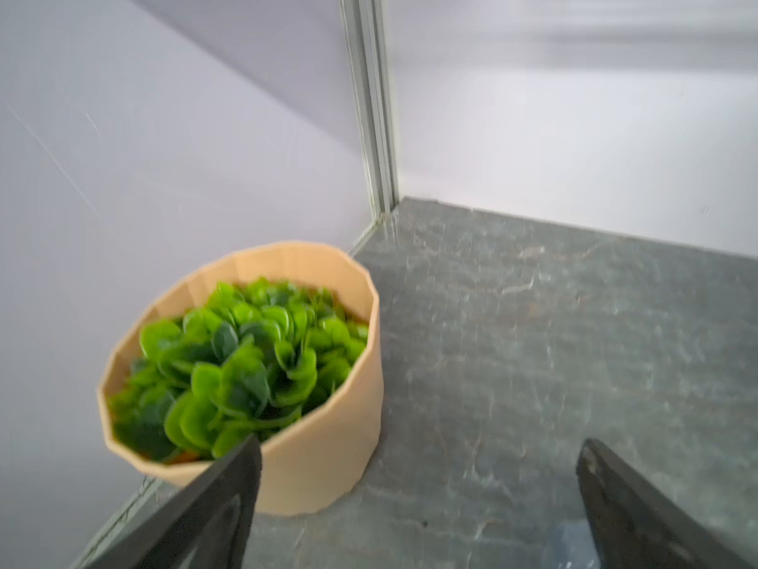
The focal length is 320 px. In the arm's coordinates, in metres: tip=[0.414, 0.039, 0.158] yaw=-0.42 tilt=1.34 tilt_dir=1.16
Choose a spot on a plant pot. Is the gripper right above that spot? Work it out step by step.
Plant pot: pixel (317, 455)
Going straight down, the gripper lands: below the picture
Gap right in the picture: about -0.045 m
Gap up in the picture: about 0.026 m
Picture right, in the arm's axes = (cos(yaw), sin(yaw)) = (cos(-0.42), sin(-0.42)) = (0.913, -0.408)
Picture up, in the arm's axes = (-sin(yaw), cos(yaw)) = (0.408, 0.913)
Move = gap right * picture right + gap up * picture up = -0.045 * (0.913, -0.408) + 0.026 * (0.408, 0.913) = (-0.030, 0.042) m
Goal = tip + move = (0.414, 0.039) + (-0.030, 0.042) = (0.384, 0.081) m
Distance to move = sqrt((-0.030)^2 + 0.042^2) = 0.052 m
Lined up (within 0.02 m)? 0.052 >= 0.02, so no
